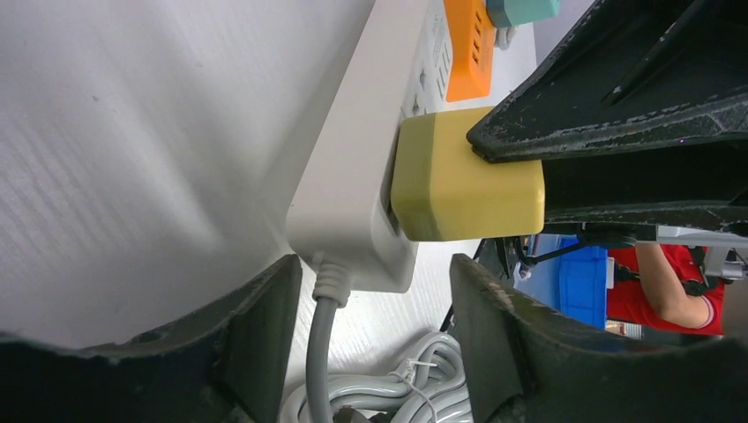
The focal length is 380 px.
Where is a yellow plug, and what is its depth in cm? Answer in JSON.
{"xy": [460, 197], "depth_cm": 11.0}
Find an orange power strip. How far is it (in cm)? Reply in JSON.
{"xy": [471, 26], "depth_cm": 25.0}
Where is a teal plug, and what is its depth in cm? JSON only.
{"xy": [518, 17], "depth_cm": 27.0}
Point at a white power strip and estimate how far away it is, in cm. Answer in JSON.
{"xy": [347, 233], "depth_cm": 11.4}
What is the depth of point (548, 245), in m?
0.656
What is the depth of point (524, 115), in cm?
11.0
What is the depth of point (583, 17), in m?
0.113
